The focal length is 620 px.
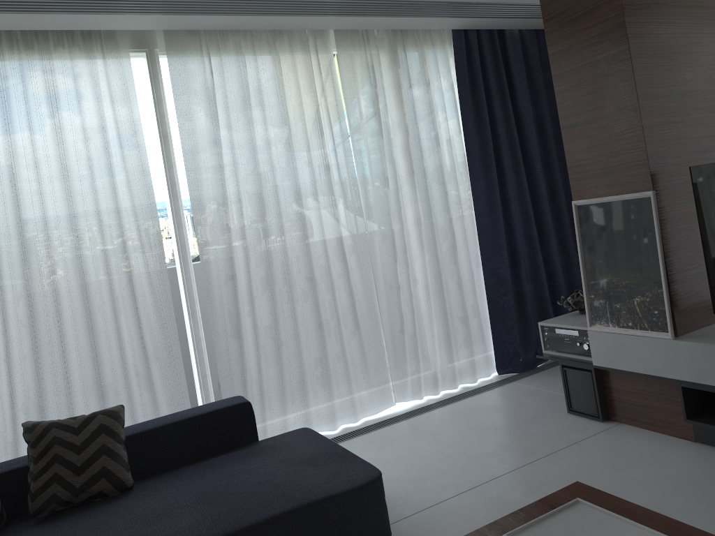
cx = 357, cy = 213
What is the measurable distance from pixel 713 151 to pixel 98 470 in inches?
128

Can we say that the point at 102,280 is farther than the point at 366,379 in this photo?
No

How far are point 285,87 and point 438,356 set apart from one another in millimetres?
2108

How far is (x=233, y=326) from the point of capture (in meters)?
3.63

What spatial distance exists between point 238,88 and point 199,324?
145cm

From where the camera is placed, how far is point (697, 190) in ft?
9.46

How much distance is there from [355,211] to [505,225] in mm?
1287

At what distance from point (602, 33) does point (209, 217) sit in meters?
2.37

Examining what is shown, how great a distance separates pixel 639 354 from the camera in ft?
10.00

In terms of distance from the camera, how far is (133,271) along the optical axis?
11.3ft

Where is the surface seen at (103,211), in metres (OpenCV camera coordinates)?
(-1.41, -0.01, 3.44)

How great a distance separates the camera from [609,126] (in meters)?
3.08

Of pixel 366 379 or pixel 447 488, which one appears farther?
pixel 366 379

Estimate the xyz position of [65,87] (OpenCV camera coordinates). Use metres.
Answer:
(-1.62, -0.70, 3.42)

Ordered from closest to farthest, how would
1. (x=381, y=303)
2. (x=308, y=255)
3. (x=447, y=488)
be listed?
(x=447, y=488)
(x=308, y=255)
(x=381, y=303)

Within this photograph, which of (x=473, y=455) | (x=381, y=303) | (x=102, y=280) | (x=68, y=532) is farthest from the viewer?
(x=381, y=303)

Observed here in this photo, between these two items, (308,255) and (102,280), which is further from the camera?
(308,255)

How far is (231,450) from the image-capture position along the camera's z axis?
296cm

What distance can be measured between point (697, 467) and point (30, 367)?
10.6 feet

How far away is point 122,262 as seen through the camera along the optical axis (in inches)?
135

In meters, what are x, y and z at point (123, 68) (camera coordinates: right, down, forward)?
(-1.34, -0.83, 3.52)

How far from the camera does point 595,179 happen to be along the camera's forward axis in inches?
126

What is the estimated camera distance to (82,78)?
3.44 m
